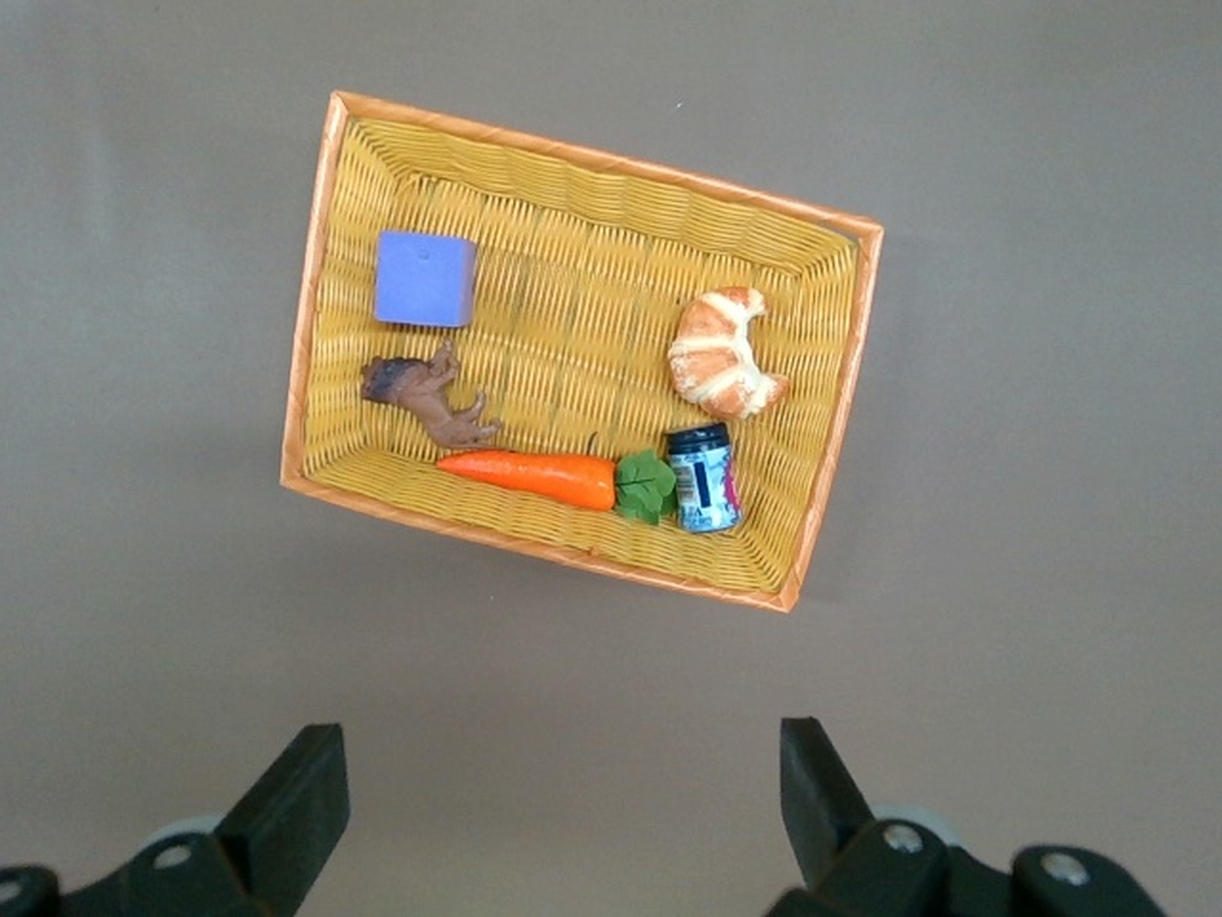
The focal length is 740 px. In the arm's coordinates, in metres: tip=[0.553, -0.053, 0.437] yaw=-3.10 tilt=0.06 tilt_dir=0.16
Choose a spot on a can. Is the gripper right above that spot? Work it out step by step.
Can: pixel (697, 453)
Where the gripper would land: (626, 476)
Error right in the picture ≈ 0.053 m
Error up in the picture ≈ 0.017 m
Picture right, in the arm's axes = (cos(yaw), sin(yaw)) = (cos(-3.10), sin(-3.10)) = (-0.999, -0.042)
Picture up, in the arm's axes = (-sin(yaw), cos(yaw)) = (0.042, -0.999)
Move = error right × picture right + error up × picture up = 0.053 × (-0.999, -0.042) + 0.017 × (0.042, -0.999) = (-0.052, -0.019) m
Target = tip + move = (0.553, -0.053) + (-0.052, -0.019) = (0.501, -0.072) m
Length of the move = √((-0.052)² + (-0.019)²) = 0.055 m
Lined up (within 0.02 m)? 0.055 ≥ 0.02, so no
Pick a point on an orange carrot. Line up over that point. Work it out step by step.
Orange carrot: pixel (569, 478)
Where the gripper would land: (626, 476)
Error right in the picture ≈ -0.044 m
Error up in the picture ≈ -0.002 m
Picture right, in the arm's axes = (cos(yaw), sin(yaw)) = (cos(-3.10), sin(-3.10)) = (-0.999, -0.042)
Picture up, in the arm's axes = (-sin(yaw), cos(yaw)) = (0.042, -0.999)
Move = error right × picture right + error up × picture up = -0.044 × (-0.999, -0.042) + (-0.002) × (0.042, -0.999) = (0.044, 0.004) m
Target = tip + move = (0.553, -0.053) + (0.044, 0.004) = (0.597, -0.049) m
Length of the move = √(0.044² + 0.004²) = 0.044 m
Lined up before moving (within 0.02 m)? 0.044 ≥ 0.02, so no
